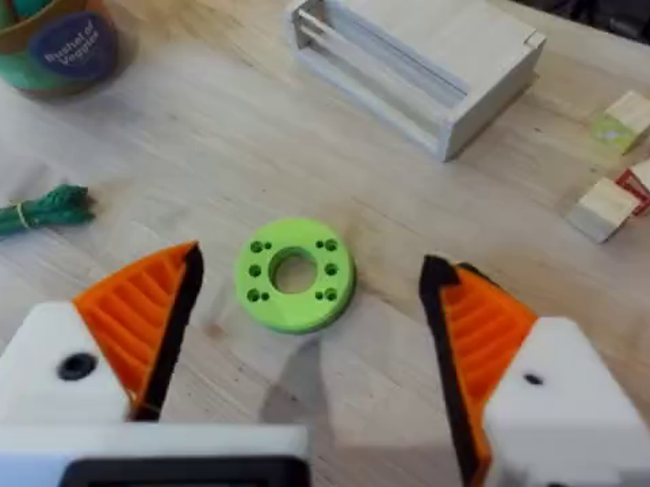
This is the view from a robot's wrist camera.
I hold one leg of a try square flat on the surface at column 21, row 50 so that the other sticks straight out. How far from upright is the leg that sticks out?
approx. 85 deg
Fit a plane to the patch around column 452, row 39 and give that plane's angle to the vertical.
approx. 89 deg
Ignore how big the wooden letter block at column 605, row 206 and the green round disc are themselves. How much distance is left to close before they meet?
approx. 161 millimetres
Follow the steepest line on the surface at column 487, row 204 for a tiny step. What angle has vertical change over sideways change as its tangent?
approx. 0 deg
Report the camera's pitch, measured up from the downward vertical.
approx. 22 deg
